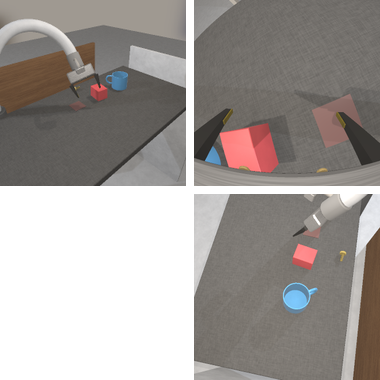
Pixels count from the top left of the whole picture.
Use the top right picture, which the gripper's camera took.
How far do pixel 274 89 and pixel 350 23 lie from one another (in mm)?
178

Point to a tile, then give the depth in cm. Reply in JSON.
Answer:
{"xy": [331, 122], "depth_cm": 17.3}

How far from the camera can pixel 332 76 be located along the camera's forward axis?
0.596 ft

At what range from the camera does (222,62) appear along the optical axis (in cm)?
25.1

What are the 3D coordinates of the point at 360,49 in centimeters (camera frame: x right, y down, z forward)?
(11.9, -7.0, 17.2)

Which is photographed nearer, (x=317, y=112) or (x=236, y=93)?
(x=317, y=112)

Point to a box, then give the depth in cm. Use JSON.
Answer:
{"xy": [250, 148], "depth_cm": 14.4}

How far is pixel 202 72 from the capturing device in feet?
0.892

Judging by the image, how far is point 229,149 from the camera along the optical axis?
15.4 centimetres

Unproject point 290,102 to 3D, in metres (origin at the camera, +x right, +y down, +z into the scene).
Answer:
(0.005, 0.015, 0.196)

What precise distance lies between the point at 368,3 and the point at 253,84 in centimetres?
28.4

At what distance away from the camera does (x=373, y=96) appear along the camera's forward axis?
0.524 feet

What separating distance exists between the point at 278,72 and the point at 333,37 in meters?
0.110

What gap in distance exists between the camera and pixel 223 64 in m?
0.250

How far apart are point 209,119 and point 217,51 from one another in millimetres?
164

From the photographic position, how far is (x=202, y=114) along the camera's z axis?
257 millimetres

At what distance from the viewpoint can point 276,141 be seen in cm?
19.6

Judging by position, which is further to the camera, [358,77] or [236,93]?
[236,93]
